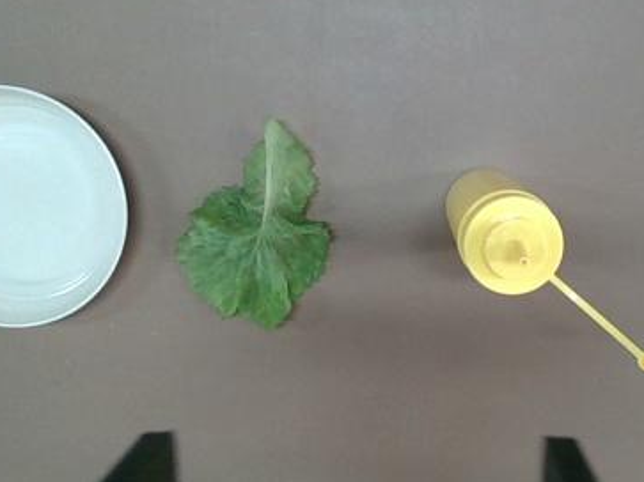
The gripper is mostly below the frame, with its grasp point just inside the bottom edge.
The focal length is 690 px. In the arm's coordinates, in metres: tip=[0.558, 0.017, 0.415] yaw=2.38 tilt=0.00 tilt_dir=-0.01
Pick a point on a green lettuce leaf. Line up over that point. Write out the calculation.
Green lettuce leaf: pixel (251, 252)
Where the gripper would land: (394, 222)
Gap right in the picture: about -0.117 m
Gap up in the picture: about -0.021 m
Picture right, in the arm's axes = (cos(yaw), sin(yaw)) = (cos(2.38), sin(2.38)) = (-0.724, 0.690)
Picture up, in the arm's axes = (-sin(yaw), cos(yaw)) = (-0.690, -0.724)
Move = gap right * picture right + gap up * picture up = -0.117 * (-0.724, 0.690) + (-0.021) * (-0.690, -0.724) = (0.099, -0.066) m
New position = tip + move = (0.558, 0.017) + (0.099, -0.066) = (0.657, -0.049) m
Length of the move = sqrt(0.099^2 + (-0.066)^2) = 0.119 m
Lined up before moving (within 0.02 m)? 0.119 >= 0.02, so no
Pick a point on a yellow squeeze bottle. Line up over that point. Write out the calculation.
Yellow squeeze bottle: pixel (506, 233)
Where the gripper would land: (394, 222)
Gap right in the picture: about 0.070 m
Gap up in the picture: about 0.015 m
Picture right, in the arm's axes = (cos(yaw), sin(yaw)) = (cos(2.38), sin(2.38)) = (-0.724, 0.690)
Picture up, in the arm's axes = (-sin(yaw), cos(yaw)) = (-0.690, -0.724)
Move = gap right * picture right + gap up * picture up = 0.070 * (-0.724, 0.690) + 0.015 * (-0.690, -0.724) = (-0.061, 0.037) m
New position = tip + move = (0.558, 0.017) + (-0.061, 0.037) = (0.497, 0.054) m
Length of the move = sqrt((-0.061)^2 + 0.037^2) = 0.071 m
Lined up before moving (within 0.02 m)? 0.071 >= 0.02, so no
